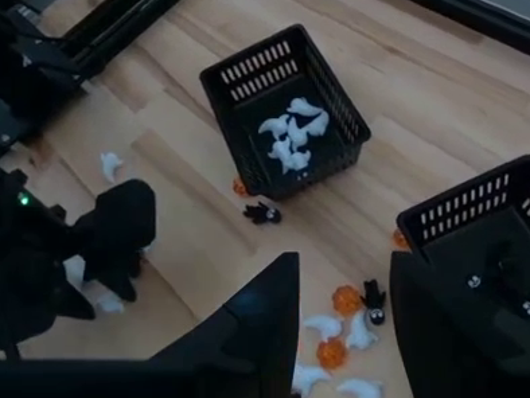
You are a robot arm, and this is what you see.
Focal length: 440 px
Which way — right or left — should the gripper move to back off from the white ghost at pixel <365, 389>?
left

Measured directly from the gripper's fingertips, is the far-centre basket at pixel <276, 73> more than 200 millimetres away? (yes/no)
yes

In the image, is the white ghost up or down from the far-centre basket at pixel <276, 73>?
down

